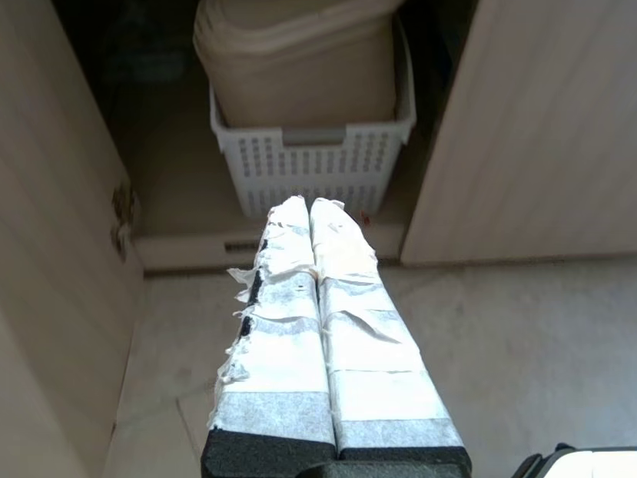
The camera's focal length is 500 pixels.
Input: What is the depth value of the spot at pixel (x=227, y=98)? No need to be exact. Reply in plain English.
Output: That's 612mm.
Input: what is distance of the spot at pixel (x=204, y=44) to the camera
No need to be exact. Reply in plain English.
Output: About 557mm.
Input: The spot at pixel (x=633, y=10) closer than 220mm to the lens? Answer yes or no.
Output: No
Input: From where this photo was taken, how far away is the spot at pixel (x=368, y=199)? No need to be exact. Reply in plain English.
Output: About 762mm.
